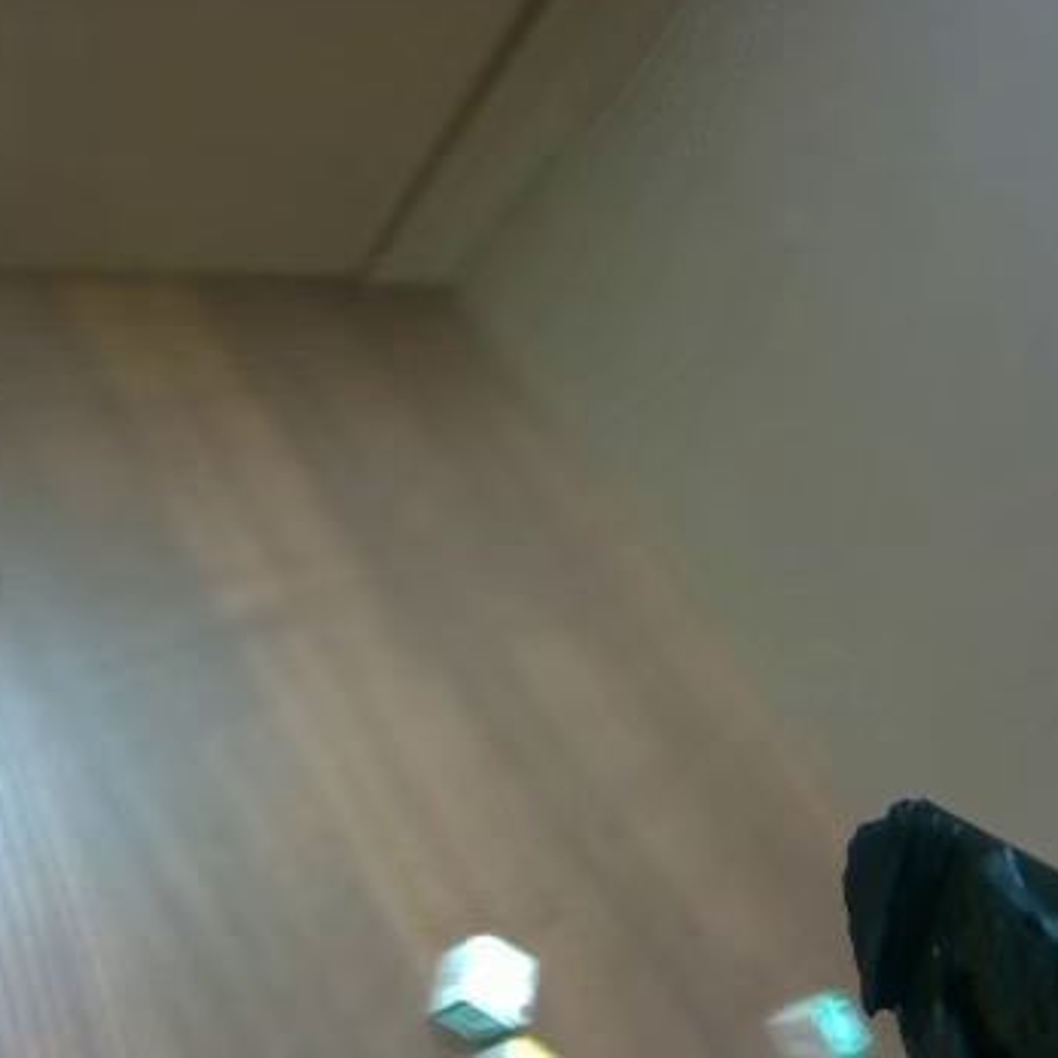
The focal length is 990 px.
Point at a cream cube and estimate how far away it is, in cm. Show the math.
Location: (486, 986)
Endpoints: (441, 978), (532, 1001)
Apparent span = sqrt((532 - 441)^2 + (1001 - 978)^2) = 94 px
True span ≈ 4.1 cm
Depth = focal length * true span / apparent span = 990 * 4.1 / 94 = 43.2 cm
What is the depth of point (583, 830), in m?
0.558
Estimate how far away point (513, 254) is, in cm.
83.0
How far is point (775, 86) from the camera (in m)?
0.657
